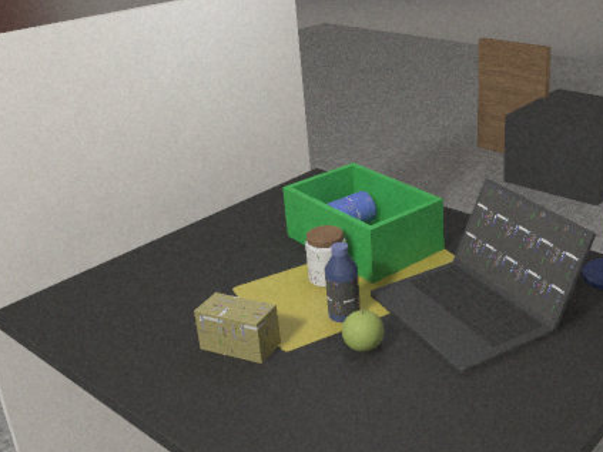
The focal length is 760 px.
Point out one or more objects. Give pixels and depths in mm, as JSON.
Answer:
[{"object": "bottle", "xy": [341, 284], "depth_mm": 1370}, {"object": "box", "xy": [238, 327], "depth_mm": 1310}, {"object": "laptop", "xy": [493, 281], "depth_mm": 1435}]

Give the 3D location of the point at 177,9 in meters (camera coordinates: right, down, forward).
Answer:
(-0.272, -0.480, 1.712)

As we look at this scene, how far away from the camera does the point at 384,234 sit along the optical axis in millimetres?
1493

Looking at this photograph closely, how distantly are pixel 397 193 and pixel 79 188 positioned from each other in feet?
2.208

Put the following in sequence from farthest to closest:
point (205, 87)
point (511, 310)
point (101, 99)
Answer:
point (205, 87) > point (101, 99) > point (511, 310)

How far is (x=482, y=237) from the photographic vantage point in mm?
1481

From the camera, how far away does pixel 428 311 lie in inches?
54.63

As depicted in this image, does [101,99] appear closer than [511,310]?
No

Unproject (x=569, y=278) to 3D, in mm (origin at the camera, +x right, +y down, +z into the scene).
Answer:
(466, 94, 1281)

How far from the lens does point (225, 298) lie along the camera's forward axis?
1.370 metres

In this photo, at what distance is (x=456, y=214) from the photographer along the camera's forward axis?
176.5 cm

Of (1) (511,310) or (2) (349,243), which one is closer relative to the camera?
(1) (511,310)

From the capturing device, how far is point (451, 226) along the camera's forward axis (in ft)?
5.625

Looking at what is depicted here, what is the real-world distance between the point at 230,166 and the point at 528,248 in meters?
0.845

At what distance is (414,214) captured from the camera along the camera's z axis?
1526mm

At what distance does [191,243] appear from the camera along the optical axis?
1760mm

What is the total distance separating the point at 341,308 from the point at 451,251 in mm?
340

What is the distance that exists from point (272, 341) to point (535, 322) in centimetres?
46.3
